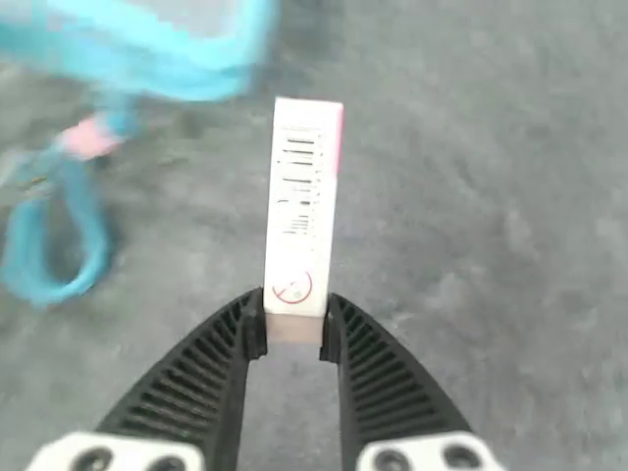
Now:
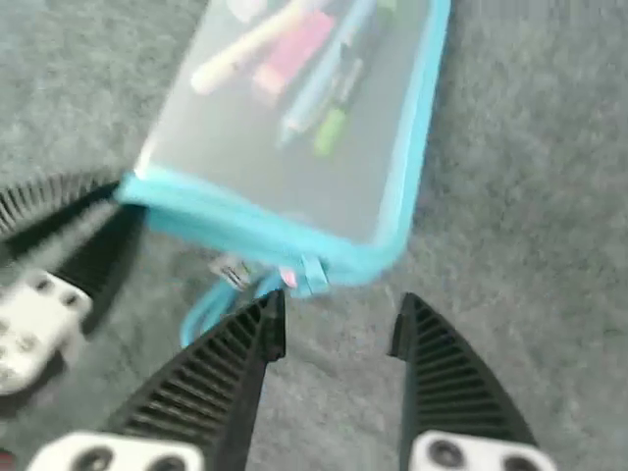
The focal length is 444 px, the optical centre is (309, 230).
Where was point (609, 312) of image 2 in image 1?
[543, 123]
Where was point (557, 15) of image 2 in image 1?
out of view
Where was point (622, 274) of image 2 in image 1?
[546, 80]
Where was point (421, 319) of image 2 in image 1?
on the gripper
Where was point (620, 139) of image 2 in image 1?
out of view
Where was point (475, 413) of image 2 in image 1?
on the gripper
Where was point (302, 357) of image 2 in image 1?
[214, 236]
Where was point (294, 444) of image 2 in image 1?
hidden
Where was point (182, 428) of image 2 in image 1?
on the gripper
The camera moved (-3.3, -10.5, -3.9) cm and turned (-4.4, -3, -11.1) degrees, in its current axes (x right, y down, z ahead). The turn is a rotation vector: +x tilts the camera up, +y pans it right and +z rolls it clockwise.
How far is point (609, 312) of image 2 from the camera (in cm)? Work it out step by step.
In image 1: (543, 123)
Lens distortion: small
Without the rotation = (543, 123) rotated by (4.4, 3, 11.1) degrees = (599, 135)
Parallax in y = 135 − 312 = -177 px
Pixels from centre = 135 − 230 = -95 px
Depth = (focal length × move down − pixels from centre × move ahead) ÷ parallax = (444 × (-10.5) − (-95) × (-3.9)) ÷ (-177) = (-4662 − 370.5) ÷ (-177) = -5032.5 ÷ (-177) = 28.4 cm
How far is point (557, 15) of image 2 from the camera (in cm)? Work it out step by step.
In image 1: out of view, so can't triangulate
Depth ≈ 27.8 cm
